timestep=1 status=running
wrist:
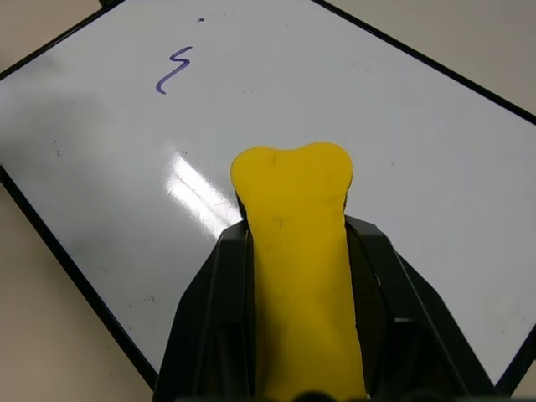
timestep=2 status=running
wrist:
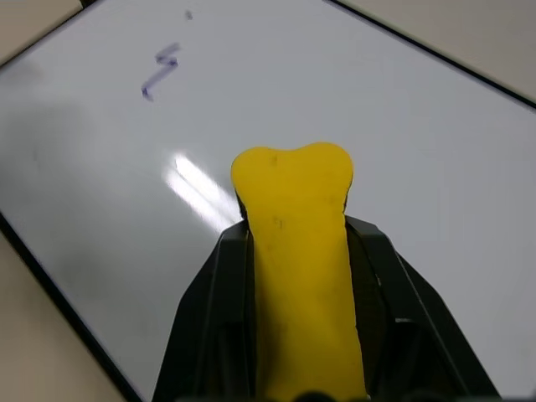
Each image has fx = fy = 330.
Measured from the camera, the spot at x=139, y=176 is 15 centimeters away.
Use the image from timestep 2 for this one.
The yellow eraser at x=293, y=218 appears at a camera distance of 9 centimeters.
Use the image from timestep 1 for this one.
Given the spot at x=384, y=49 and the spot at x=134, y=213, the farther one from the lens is the spot at x=384, y=49.
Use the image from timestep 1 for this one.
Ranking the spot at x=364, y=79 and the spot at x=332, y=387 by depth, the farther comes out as the spot at x=364, y=79.
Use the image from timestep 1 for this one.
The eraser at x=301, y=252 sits 8 centimeters from the camera.
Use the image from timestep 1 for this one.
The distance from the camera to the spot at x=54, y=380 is 13 centimeters.
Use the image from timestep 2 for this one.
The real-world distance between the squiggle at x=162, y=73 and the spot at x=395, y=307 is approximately 16 centimeters.
